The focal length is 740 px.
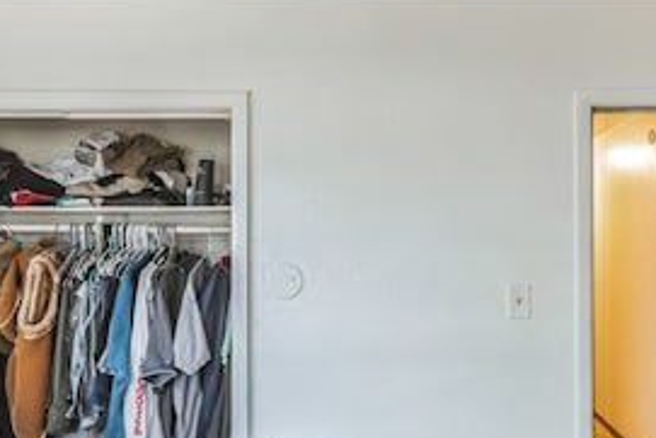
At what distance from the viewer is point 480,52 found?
8.03 feet

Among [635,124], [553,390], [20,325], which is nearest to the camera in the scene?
[553,390]

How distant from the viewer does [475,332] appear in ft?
7.90

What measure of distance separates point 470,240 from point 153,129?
150 centimetres

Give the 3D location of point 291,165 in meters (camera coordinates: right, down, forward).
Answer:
(-0.11, -0.17, 2.52)

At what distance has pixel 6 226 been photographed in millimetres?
3078

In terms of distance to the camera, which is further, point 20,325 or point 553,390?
point 20,325

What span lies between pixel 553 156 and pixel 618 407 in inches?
145

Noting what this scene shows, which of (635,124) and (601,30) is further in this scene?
(635,124)

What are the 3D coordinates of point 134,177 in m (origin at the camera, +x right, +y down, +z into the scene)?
(-0.72, -0.15, 2.94)

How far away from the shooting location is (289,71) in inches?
99.8

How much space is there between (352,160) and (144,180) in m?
0.91

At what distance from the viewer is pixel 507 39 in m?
2.43

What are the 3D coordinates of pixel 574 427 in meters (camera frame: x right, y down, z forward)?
(0.82, 0.69, 2.34)

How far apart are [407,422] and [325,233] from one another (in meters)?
0.69

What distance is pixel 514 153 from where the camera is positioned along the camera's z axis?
7.92 feet

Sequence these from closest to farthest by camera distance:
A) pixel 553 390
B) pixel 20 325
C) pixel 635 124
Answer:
1. pixel 553 390
2. pixel 20 325
3. pixel 635 124

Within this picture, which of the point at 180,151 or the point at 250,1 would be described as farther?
the point at 180,151

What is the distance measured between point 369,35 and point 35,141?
5.25 ft

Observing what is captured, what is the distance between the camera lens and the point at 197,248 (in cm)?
309

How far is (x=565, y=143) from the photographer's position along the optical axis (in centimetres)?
239

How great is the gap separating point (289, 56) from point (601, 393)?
4627 mm

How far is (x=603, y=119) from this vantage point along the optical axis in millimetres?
5227
